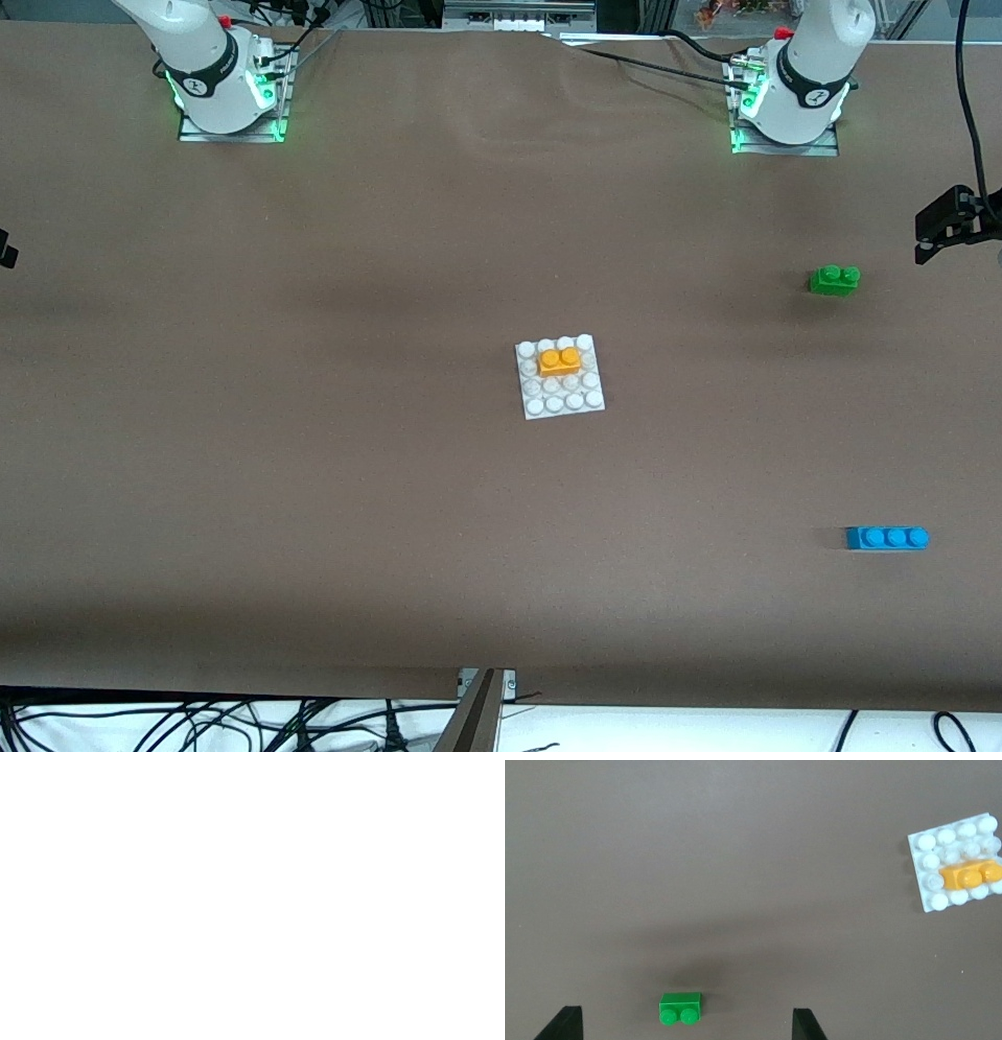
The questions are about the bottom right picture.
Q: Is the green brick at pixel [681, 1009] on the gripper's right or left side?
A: Left, judging by the image.
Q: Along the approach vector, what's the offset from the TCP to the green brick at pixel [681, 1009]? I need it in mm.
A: 368 mm more.
